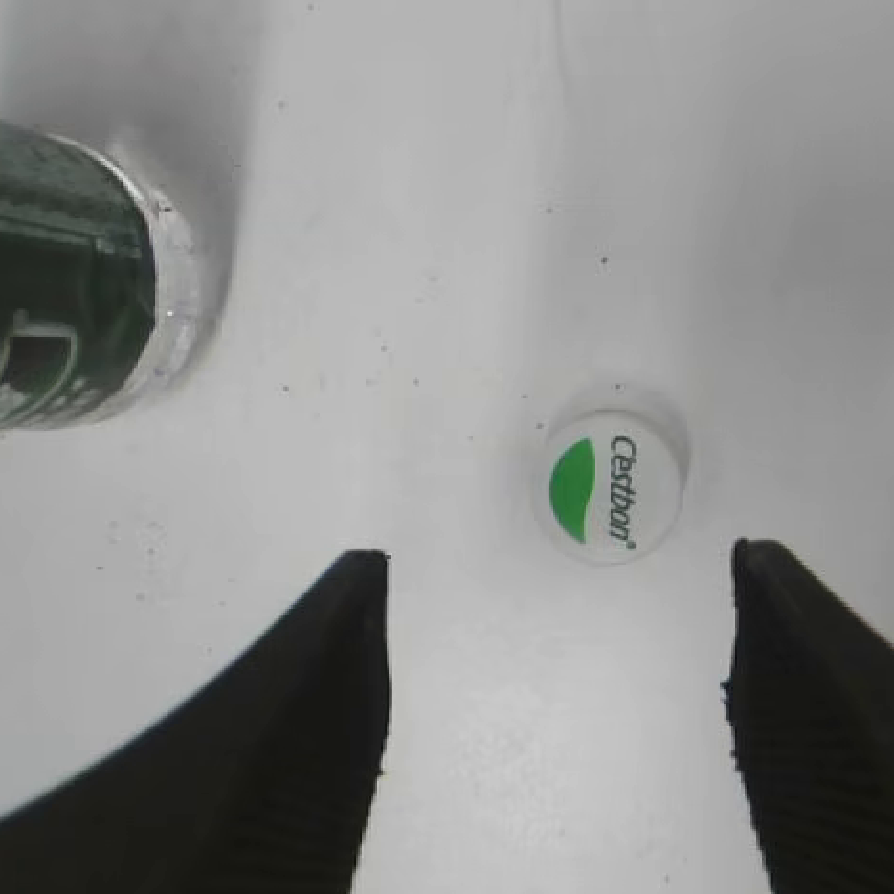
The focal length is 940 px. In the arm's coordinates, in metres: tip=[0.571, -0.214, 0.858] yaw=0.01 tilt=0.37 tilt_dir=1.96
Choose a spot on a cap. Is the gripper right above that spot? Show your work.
Cap: pixel (613, 489)
Going straight down, the gripper lands at: (602, 525)
Error right in the picture ≈ 0.002 m
Error up in the picture ≈ 0.007 m
Picture right, in the arm's axes = (cos(yaw), sin(yaw)) = (cos(0.01), sin(0.01)) = (1.000, 0.010)
Picture up, in the arm's axes = (-sin(yaw), cos(yaw)) = (-0.010, 1.000)
Move = error right × picture right + error up × picture up = 0.002 × (1.000, 0.010) + 0.007 × (-0.010, 1.000) = (0.002, 0.007) m
Target = tip + move = (0.571, -0.214) + (0.002, 0.007) = (0.573, -0.207) m
Length of the move = √(0.002² + 0.007²) = 0.007 m
Lined up (within 0.02 m)? 0.007 < 0.02, so yes
